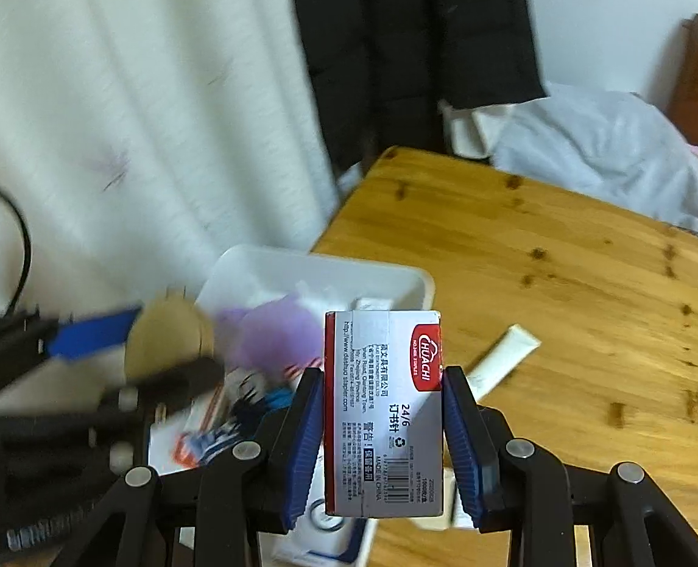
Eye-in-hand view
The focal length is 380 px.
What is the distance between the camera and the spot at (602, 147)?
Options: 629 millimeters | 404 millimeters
629 millimeters
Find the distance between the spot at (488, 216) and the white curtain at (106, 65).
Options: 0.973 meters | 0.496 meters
0.496 meters
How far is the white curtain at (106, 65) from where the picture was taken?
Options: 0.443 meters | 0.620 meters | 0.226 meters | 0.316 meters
0.226 meters
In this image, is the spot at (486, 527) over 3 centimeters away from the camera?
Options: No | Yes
Yes
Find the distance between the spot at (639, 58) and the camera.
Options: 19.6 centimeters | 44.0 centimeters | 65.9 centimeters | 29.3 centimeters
65.9 centimeters
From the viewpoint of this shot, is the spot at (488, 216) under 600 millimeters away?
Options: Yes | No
Yes
